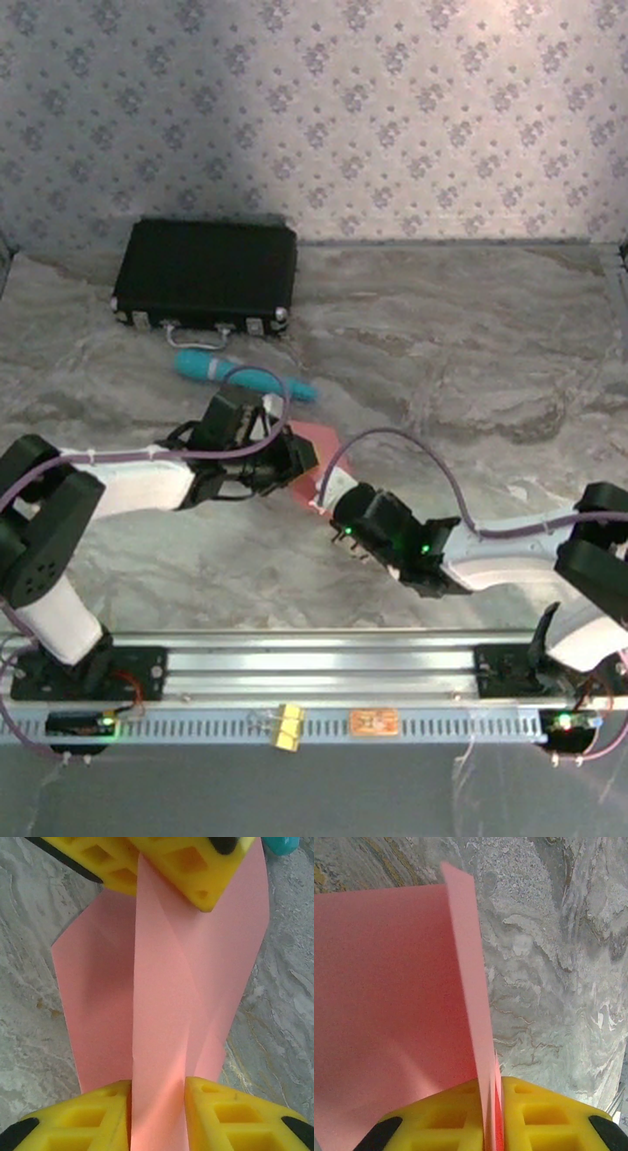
I need to move sideways to line up with the sheet @ column 376, row 1020, and the move is 1.8 inches left.
In the gripper's forward direction, the gap from the tips to the sheet @ column 376, row 1020 measures 0.6 inches.
Measured in the wrist cam image, the sheet @ column 376, row 1020's vertical distance from the end effector's aim line is 0.8 inches up.
